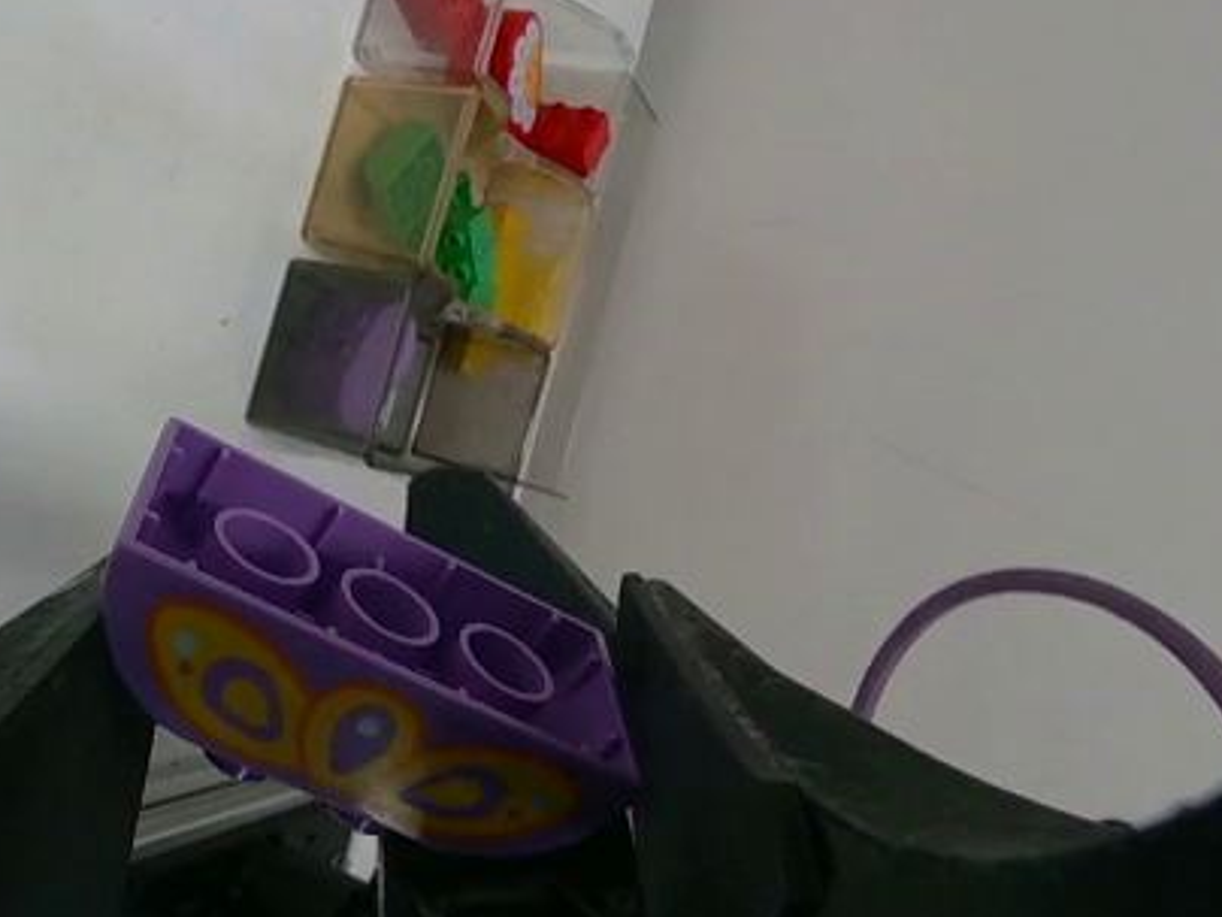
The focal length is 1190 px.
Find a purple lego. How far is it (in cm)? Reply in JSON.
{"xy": [325, 652], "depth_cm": 12.1}
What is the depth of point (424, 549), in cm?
14.5
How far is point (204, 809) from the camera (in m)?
0.545
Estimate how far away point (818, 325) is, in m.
0.773
